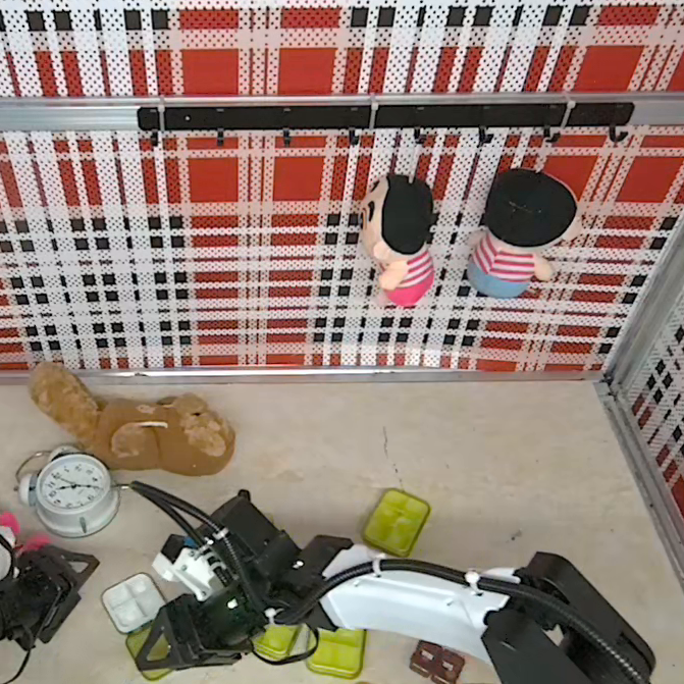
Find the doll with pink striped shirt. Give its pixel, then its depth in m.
(397, 211), 0.970 m
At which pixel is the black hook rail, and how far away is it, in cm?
(352, 117), 89.6 cm
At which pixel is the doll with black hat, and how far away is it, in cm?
(526, 209), 94.5 cm
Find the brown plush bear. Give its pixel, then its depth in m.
(166, 433), 1.044 m
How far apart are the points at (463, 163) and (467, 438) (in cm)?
40.5
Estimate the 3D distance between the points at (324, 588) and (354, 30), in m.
0.64
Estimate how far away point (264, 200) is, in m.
1.04
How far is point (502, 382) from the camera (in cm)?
124.9
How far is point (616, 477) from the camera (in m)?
1.11
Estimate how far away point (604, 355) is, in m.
1.25
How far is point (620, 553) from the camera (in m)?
1.04
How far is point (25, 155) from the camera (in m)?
0.98
